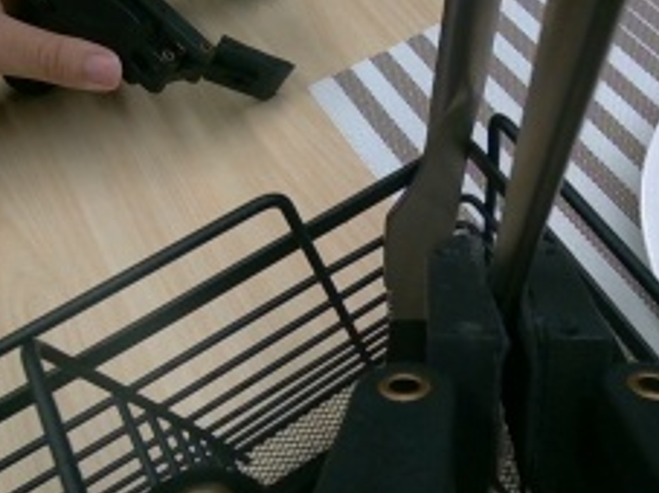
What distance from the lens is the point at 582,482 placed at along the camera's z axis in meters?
0.07

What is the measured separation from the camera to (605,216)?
0.27 m

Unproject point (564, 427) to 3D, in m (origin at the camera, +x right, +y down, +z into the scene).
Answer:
(0.028, 0.022, 0.072)

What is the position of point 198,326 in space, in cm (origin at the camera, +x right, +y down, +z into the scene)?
(-5.3, 3.4, 28.0)

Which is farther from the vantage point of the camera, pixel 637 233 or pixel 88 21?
pixel 88 21

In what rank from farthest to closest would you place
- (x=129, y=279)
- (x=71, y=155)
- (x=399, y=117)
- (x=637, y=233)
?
(x=71, y=155) → (x=399, y=117) → (x=637, y=233) → (x=129, y=279)

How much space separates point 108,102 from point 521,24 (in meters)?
0.22

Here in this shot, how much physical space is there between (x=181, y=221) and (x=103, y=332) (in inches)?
2.33

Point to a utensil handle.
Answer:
(555, 71)

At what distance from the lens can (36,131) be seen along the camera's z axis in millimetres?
351

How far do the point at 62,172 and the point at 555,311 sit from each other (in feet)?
1.00

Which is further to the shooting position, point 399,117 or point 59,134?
point 59,134

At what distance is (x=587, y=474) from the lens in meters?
0.07

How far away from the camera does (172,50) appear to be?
292 mm

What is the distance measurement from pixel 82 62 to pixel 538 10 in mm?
230

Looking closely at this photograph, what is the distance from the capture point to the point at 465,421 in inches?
2.92

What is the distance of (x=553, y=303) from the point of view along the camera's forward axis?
7.8cm

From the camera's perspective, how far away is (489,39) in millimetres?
101
